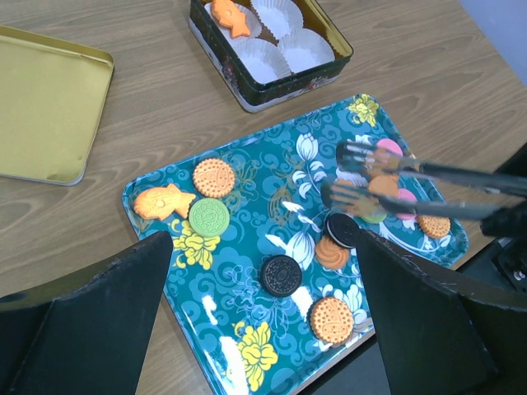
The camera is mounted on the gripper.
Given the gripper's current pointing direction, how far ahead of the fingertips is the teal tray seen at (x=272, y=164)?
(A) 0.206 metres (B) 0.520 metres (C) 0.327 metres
A
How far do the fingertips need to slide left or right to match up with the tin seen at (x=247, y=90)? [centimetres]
2.0 centimetres left
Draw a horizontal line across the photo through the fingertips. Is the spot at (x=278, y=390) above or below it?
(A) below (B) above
A
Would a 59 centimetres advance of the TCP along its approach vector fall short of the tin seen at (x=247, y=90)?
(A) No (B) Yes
A
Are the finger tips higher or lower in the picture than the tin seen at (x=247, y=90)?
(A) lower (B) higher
A
